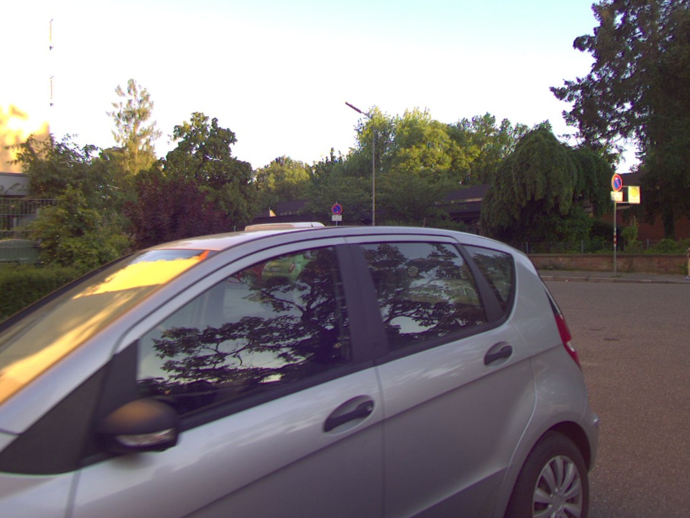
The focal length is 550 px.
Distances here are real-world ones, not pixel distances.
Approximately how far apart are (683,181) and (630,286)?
1317 cm

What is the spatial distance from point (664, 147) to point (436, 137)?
39.8 metres

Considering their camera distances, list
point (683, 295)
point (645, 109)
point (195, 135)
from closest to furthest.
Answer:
point (683, 295) → point (645, 109) → point (195, 135)

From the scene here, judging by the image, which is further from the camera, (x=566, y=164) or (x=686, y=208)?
(x=686, y=208)

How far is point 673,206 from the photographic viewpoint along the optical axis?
28.2 meters

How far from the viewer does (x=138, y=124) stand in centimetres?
6747

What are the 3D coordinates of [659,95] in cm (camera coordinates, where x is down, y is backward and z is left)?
(-736, -2622, -1464)

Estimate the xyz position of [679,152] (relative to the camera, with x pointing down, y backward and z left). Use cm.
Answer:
(-442, -2426, -1430)

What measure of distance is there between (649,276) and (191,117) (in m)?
42.4

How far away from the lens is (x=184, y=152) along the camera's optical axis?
48.0 m

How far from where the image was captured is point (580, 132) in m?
32.5

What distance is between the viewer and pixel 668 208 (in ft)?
92.2

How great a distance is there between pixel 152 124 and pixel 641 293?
2587 inches

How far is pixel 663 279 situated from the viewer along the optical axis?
19.0 metres

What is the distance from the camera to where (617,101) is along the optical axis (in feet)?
114

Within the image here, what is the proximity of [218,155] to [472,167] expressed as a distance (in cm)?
3315

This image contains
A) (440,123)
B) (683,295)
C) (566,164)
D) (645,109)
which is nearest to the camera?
(683,295)

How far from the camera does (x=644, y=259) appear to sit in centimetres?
2190

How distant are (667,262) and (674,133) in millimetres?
8805

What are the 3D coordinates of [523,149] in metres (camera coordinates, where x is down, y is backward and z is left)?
(-4.66, -24.35, -7.80)

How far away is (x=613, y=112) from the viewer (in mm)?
35082

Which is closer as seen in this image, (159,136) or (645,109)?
(645,109)

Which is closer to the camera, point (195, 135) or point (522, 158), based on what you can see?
point (522, 158)
